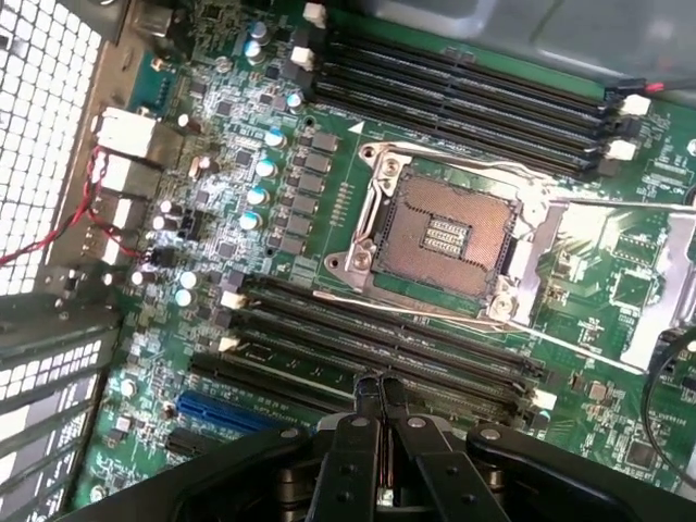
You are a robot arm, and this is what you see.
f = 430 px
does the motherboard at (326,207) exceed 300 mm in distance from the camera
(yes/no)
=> no
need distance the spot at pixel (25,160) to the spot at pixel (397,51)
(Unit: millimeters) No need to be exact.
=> 163 mm
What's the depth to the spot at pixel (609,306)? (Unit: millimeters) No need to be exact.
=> 201 mm
